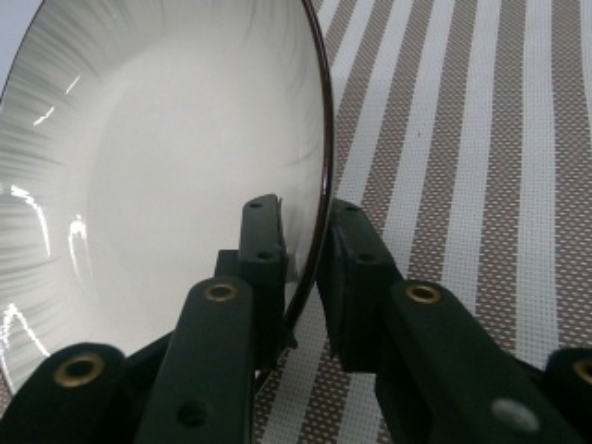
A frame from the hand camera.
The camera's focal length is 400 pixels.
Taking 6.8 cm as the threshold, is the plate at x=154, y=167 beyond it from the camera?
Yep.

For this image, determine the depth of point x=576, y=265. (in cm)
Approx. 13.4 cm.

Distance of the plate at x=154, y=167 relative to point x=576, y=265 in cm?
Approx. 15.5 cm.

Would point x=58, y=137 be more than 10 cm from the camera in this shot?
Yep.

need distance point x=437, y=322 to point x=282, y=187
(in cm)
Approx. 6.3 cm.

